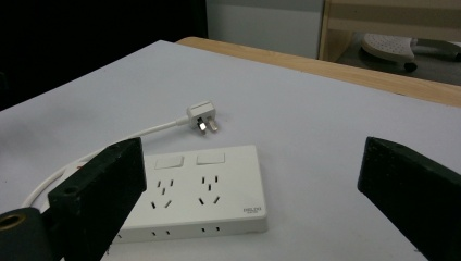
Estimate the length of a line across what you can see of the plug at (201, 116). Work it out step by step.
Physical size ≈ 3.5 cm
Edges: (199, 104), (205, 130)
Size in pixels = √((205 − 199)² + (130 − 104)²) = 27 px
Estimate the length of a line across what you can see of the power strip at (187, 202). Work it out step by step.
Physical size ≈ 8.6 cm
Edges: (183, 152), (191, 237)
Size in pixels = √((191 − 183)² + (237 − 152)²) = 85 px
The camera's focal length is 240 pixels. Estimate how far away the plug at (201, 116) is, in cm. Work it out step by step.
Depth = focal length × physical size / size in pixels = 240 × 3.5 / 27 = 31.1 cm
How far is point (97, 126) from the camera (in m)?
0.359
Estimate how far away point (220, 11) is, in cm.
158.7
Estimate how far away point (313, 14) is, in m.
1.304
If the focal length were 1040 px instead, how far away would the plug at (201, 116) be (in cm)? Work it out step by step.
Depth = focal length × physical size / size in pixels = 1040 × 3.5 / 27 = 134.8 cm
